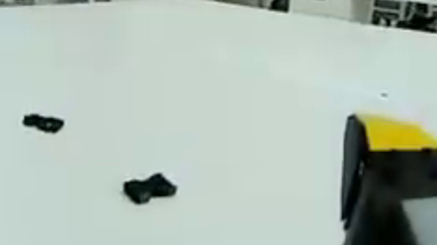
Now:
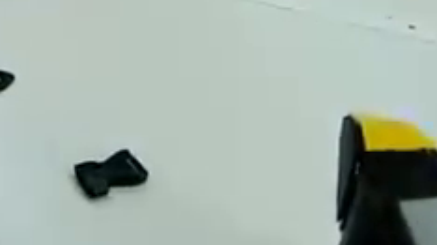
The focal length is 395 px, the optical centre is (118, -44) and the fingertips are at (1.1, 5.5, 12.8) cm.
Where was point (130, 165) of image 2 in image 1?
[162, 183]
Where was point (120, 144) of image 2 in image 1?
[155, 169]
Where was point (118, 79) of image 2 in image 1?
[144, 128]
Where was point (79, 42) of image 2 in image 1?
[108, 99]
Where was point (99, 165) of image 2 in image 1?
[142, 183]
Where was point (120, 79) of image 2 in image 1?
[146, 128]
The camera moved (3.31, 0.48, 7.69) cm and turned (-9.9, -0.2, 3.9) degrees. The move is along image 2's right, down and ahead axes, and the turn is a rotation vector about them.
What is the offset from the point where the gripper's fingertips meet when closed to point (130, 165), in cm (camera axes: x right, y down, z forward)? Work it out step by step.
Same point in image 1: (162, 183)
Lens distortion: too large to triangulate
Depth by eye: about 16.6 cm
Right of the camera: about 0.6 cm
Down from the camera: about 9.8 cm
From the fingertips = (right, down, depth) - fingertips = (0.6, 9.8, 16.6) - (1.1, 5.5, 12.8) = (-0.5, 4.3, 3.8) cm
Between the fingers? no
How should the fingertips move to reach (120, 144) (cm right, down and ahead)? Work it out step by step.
Same point in image 1: (155, 169)
Lens distortion: too large to triangulate
Depth by eye: about 19.3 cm
Right of the camera: about 0.1 cm
Down from the camera: about 10.0 cm
From the fingertips = (right, down, depth) - fingertips = (0.1, 10.0, 19.3) - (1.1, 5.5, 12.8) = (-1.0, 4.5, 6.5) cm
Between the fingers? no
